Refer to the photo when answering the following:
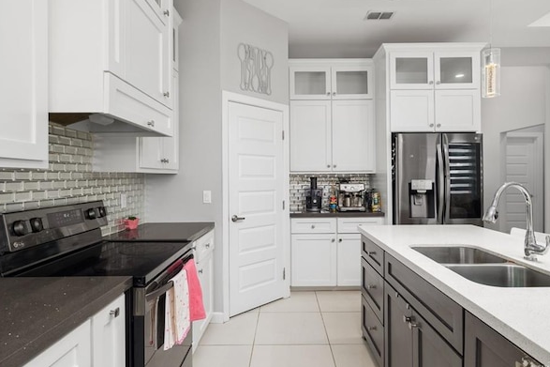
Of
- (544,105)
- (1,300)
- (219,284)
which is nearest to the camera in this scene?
(1,300)

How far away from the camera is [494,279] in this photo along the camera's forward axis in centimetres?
157

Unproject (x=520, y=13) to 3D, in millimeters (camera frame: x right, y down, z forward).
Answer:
(2621, -1811, 3475)

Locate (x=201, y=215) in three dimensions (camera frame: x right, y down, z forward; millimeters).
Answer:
(-678, 296, 3124)

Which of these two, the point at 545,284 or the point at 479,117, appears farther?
the point at 479,117

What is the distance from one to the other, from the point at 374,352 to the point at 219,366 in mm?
1082

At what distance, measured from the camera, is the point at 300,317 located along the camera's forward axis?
10.4ft

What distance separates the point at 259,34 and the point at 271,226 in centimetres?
199

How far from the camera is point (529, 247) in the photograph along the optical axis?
1.52m

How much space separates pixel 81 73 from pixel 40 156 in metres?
0.40

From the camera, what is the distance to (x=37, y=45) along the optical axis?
1224 mm

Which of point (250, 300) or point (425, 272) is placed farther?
point (250, 300)

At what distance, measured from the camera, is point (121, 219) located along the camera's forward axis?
261 cm

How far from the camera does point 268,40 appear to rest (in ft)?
11.5

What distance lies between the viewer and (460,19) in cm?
362

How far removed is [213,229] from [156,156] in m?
0.85

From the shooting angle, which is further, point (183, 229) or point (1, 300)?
point (183, 229)

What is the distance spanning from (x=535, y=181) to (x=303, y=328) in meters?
4.90

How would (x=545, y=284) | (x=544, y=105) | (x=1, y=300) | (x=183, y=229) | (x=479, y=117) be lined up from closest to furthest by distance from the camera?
(x=1, y=300), (x=545, y=284), (x=183, y=229), (x=479, y=117), (x=544, y=105)

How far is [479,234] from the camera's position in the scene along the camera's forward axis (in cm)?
221

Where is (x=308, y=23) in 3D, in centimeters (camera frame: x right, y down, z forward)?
(38, -178, 370)

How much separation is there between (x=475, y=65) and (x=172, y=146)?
3383mm

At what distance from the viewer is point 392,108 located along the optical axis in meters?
3.69
